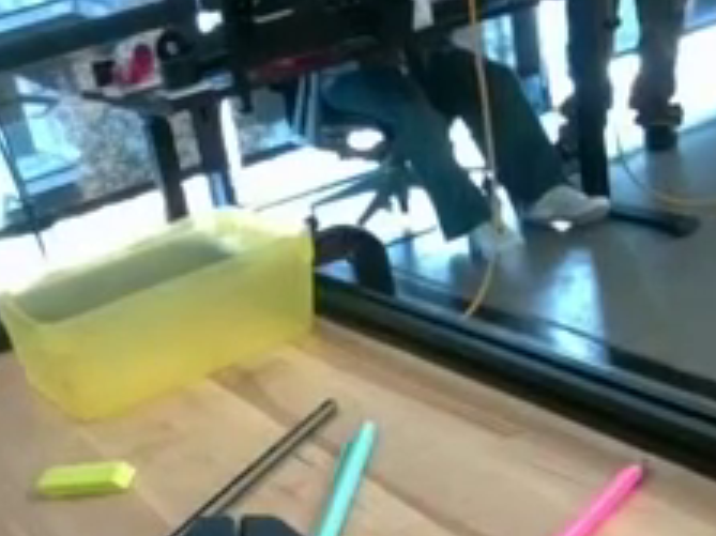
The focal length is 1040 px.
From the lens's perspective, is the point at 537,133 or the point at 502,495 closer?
the point at 502,495

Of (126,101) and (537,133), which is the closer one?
(126,101)

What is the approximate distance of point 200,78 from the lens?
2502 mm

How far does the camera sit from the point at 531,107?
3585 mm

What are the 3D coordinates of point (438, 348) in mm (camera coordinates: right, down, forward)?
(42, 46, 605)

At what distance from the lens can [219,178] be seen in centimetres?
355.4

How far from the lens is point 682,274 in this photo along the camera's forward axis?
9.996ft

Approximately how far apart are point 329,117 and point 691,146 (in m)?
1.389

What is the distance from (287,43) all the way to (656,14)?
1.596 meters

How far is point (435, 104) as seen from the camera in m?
3.467

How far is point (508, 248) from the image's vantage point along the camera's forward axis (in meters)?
3.513

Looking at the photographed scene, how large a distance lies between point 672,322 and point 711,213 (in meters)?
0.825

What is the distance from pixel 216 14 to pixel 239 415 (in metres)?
2.106

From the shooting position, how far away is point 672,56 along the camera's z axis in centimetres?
373.1

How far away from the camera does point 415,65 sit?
133.49 inches

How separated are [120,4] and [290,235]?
342.3 centimetres

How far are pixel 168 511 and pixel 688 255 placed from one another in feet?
9.399

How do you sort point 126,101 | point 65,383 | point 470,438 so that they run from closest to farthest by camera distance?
point 470,438 → point 65,383 → point 126,101

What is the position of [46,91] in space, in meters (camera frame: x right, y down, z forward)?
(-1.058, -0.603, 3.478)

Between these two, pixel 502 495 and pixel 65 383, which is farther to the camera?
pixel 65 383

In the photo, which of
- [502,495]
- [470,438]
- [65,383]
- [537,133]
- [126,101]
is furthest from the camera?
[537,133]

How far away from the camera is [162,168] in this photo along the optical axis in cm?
274.7

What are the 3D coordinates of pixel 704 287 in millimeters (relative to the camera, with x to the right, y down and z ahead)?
(876, 62, 2944)
